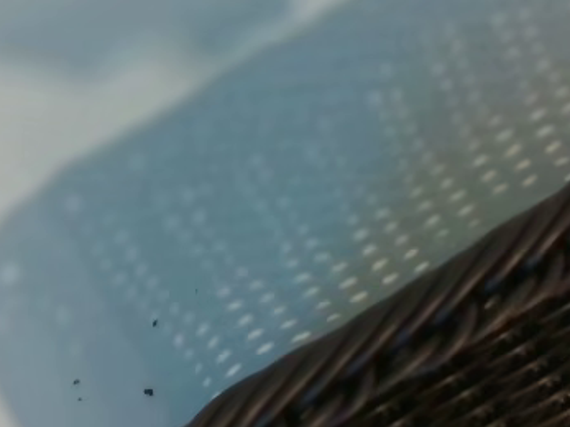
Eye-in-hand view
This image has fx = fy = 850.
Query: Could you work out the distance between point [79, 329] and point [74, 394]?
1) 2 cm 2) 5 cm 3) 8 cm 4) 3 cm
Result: 1) 2 cm
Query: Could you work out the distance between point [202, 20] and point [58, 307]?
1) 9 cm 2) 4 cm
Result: 1) 9 cm
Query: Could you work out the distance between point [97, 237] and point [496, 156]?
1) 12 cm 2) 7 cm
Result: 1) 12 cm
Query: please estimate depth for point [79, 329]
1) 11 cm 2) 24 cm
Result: 2) 24 cm
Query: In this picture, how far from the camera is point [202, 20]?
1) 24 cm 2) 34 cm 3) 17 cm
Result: 1) 24 cm
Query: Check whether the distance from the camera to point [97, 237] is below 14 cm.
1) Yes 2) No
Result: 2) No
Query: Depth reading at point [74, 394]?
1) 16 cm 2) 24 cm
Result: 2) 24 cm
